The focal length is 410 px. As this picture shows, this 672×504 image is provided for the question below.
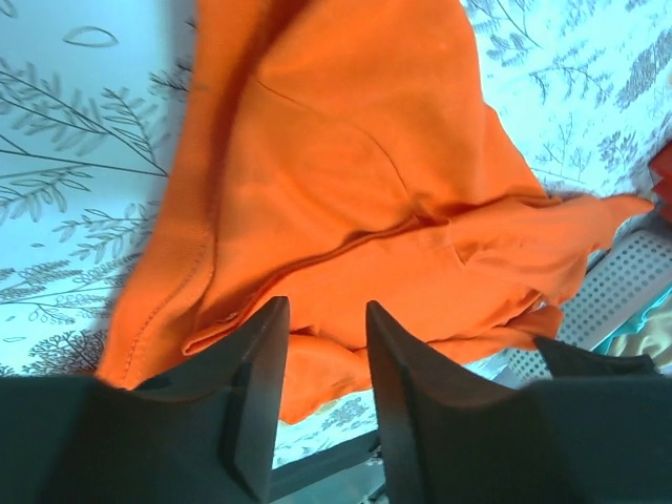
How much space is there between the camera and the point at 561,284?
1.639 ft

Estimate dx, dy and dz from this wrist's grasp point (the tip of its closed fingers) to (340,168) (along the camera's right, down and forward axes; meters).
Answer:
(0.007, -0.054, 0.021)

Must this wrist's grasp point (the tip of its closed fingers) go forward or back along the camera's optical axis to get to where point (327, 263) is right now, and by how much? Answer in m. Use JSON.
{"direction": "forward", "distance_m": 0.053}

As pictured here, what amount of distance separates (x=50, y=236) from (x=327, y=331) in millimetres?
158

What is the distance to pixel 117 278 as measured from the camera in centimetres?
16.1

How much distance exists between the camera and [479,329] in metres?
0.463

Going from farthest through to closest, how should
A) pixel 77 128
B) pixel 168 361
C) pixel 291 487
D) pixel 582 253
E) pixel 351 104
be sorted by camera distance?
pixel 291 487 > pixel 582 253 > pixel 168 361 > pixel 351 104 > pixel 77 128

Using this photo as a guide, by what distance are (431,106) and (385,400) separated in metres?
0.115

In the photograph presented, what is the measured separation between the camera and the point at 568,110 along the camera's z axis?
264mm

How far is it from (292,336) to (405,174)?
0.108 metres

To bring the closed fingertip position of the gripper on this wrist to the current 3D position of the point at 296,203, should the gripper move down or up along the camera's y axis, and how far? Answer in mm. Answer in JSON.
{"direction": "up", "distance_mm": 39}

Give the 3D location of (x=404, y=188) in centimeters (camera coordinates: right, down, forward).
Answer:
(3.8, -3.3, 20.3)

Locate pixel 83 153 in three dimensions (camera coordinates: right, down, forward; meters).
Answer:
(-0.074, -0.031, 0.123)

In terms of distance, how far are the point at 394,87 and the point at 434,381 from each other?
112 mm

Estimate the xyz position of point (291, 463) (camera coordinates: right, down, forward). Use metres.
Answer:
(-0.042, 0.242, 0.477)

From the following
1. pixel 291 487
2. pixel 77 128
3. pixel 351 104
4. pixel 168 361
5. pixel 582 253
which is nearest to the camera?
pixel 77 128

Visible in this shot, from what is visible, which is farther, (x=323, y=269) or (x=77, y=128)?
(x=323, y=269)

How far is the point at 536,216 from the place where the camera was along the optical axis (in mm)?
299

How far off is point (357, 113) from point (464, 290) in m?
0.240

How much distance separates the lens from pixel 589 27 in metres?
0.216

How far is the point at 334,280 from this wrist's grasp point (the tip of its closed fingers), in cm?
7.1

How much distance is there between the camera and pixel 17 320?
15.0cm

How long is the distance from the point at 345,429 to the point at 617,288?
44.0 cm

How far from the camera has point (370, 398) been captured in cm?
46.9

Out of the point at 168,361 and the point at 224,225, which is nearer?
the point at 224,225

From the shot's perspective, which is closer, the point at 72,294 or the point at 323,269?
the point at 72,294

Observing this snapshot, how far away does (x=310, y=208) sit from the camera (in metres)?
0.173
